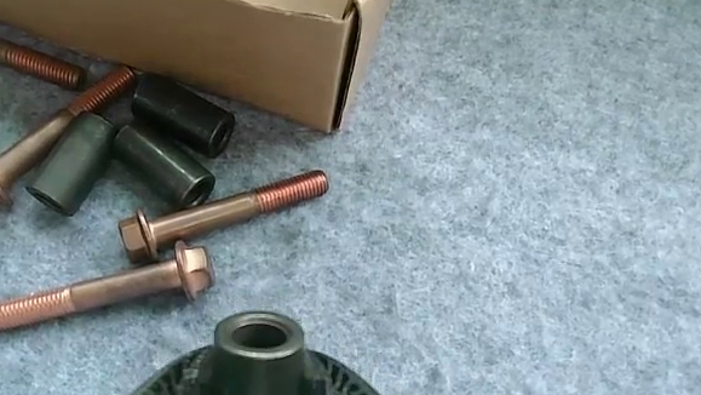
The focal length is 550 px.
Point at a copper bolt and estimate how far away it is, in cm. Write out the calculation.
Position in the image: (145, 238)
Endpoints: (124, 243), (313, 171)
Span in the image = √((313 − 124)² + (243 − 171)²) = 202 px
Real span ≈ 7.1 cm
Distance from the camera = focal length × real span ÷ span in the image = 550 × 7.1 ÷ 202 = 19.3 cm
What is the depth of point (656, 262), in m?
0.20
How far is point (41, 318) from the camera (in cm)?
17.7
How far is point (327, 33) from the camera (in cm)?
16.1
